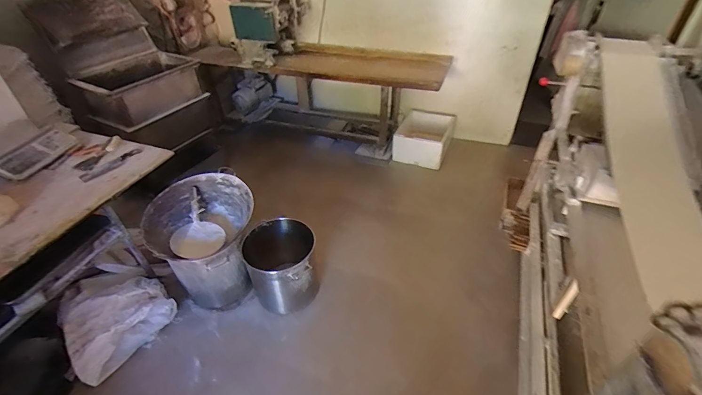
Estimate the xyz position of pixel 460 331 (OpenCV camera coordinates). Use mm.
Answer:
(535, 654, 1688)

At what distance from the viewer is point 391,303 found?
6.019 ft

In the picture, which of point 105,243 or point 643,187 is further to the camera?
point 105,243

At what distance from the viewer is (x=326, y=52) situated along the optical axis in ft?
8.760

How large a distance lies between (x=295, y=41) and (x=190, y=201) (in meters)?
1.542

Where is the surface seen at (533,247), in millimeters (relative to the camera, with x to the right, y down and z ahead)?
(911, 247, 1728)

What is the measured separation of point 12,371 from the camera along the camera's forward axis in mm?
1340

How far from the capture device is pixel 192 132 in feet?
7.988

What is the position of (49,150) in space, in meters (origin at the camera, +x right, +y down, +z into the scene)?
(-1.374, -0.213, 1.581)

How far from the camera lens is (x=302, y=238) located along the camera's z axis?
179.3 centimetres

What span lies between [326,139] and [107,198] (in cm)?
162.0

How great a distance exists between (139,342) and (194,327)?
0.739 ft

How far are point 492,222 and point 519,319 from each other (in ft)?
2.128

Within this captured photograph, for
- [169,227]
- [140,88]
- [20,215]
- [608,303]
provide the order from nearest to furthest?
1. [608,303]
2. [20,215]
3. [169,227]
4. [140,88]

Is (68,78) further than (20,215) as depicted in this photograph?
Yes

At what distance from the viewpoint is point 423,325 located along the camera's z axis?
174.2 cm

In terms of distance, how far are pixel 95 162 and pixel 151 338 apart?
843 millimetres

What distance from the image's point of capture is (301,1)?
2508mm

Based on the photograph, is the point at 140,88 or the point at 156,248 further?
the point at 140,88

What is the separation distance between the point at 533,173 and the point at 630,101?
639 millimetres

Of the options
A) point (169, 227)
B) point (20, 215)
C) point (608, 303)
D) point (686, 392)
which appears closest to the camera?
point (686, 392)

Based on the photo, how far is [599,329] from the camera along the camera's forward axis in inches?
38.23

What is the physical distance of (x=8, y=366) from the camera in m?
1.341
